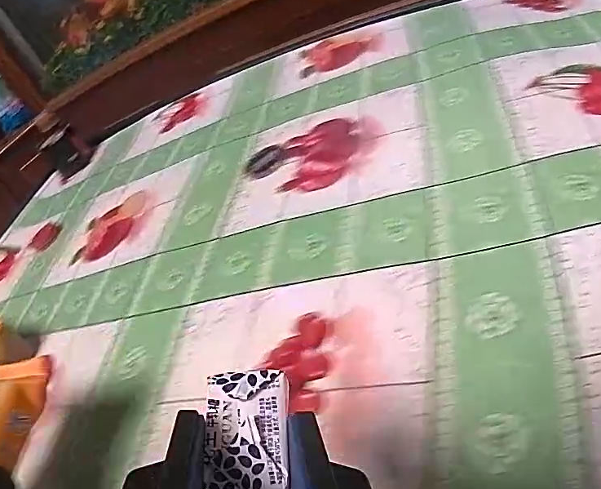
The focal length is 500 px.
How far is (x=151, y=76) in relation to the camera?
1245mm

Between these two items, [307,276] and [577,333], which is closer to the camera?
[577,333]

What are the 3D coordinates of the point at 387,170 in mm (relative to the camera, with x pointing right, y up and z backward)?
(54, 46, -307)

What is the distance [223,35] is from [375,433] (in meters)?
1.155

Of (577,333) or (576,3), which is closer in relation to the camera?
(577,333)

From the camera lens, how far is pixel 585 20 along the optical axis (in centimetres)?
34.5

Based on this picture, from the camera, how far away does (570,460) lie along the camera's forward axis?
5.61 inches

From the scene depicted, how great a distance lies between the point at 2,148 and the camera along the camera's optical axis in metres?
1.336

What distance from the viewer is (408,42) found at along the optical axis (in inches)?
17.13

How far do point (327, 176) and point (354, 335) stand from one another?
0.136 meters

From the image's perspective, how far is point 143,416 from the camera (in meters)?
0.242

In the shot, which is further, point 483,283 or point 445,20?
point 445,20

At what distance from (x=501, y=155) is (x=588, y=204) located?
0.066 meters

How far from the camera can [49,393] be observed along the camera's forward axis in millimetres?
293

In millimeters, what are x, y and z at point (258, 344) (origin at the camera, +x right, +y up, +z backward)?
(-20, -50, -246)

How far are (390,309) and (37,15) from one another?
1.453 m

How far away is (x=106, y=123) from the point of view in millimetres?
1357

